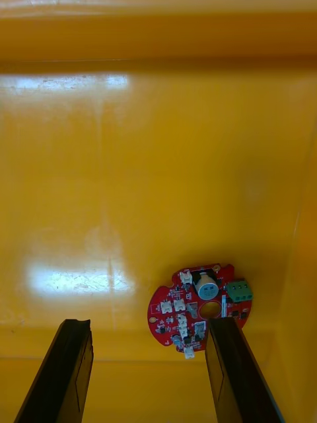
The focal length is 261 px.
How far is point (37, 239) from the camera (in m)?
0.212
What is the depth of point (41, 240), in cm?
21.2
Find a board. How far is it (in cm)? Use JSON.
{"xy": [197, 311], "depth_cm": 21.7}
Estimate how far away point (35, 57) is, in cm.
15.6
